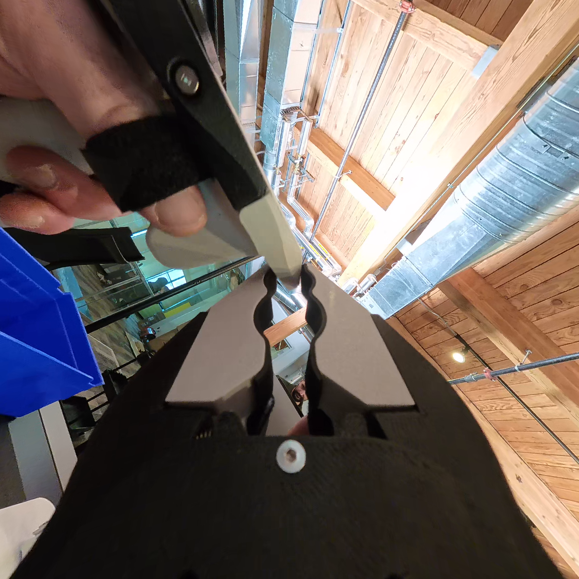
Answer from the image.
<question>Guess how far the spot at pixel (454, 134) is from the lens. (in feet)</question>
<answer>5.1</answer>
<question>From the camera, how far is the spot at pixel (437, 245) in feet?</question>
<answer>5.4</answer>
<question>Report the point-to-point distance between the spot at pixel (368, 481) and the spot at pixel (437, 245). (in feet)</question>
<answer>6.3</answer>
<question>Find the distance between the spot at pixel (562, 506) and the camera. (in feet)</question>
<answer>8.6</answer>
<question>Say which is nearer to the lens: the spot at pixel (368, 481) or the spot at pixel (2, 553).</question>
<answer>spot at pixel (368, 481)</answer>
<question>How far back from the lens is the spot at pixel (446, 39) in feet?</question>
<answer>5.2</answer>
